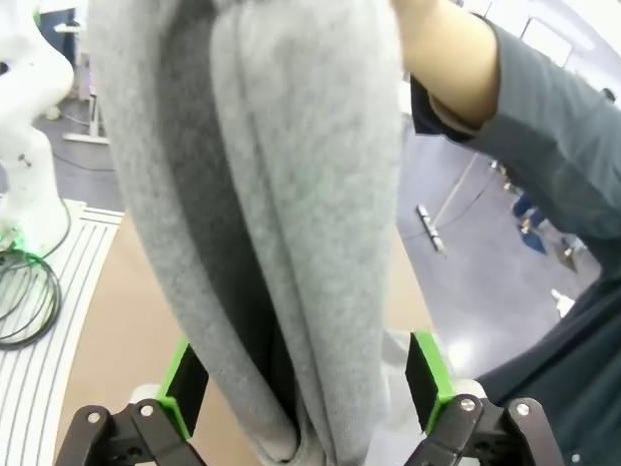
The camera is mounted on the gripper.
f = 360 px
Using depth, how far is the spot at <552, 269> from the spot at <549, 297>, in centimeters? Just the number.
47.2
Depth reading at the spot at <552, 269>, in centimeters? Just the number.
272.9
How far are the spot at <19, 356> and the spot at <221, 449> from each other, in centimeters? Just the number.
41.8
